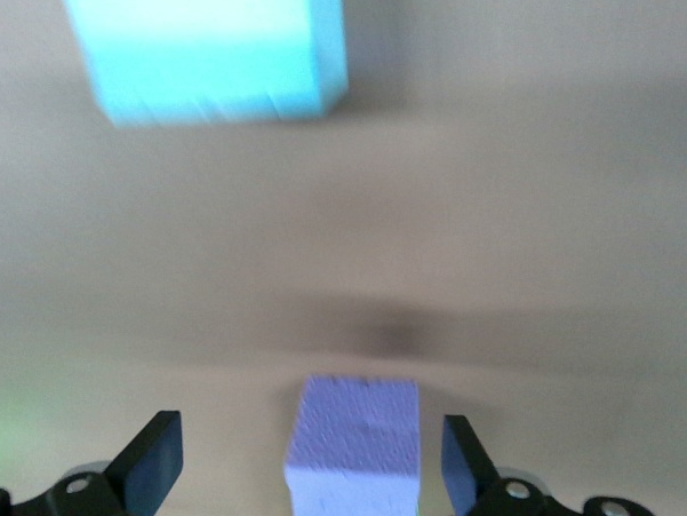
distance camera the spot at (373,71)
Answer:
roughly 157 mm
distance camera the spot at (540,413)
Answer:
roughly 222 mm
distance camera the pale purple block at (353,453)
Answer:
roughly 178 mm
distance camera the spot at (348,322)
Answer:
roughly 211 mm
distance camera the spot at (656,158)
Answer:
roughly 160 mm
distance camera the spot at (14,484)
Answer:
roughly 318 mm
